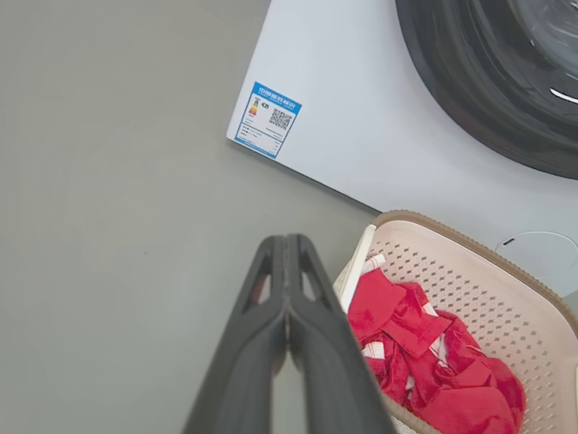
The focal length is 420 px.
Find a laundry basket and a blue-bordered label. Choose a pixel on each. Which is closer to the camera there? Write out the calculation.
Laundry basket: pixel (521, 322), depth ≈ 51.0 cm
Blue-bordered label: pixel (270, 114), depth ≈ 58.2 cm
Compare the depths: 51.0 < 58.2
Closer: laundry basket
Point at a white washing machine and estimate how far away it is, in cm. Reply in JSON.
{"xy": [548, 63], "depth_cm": 43.0}
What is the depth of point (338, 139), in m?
0.578
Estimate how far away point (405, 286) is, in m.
0.542
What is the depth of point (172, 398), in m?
0.413
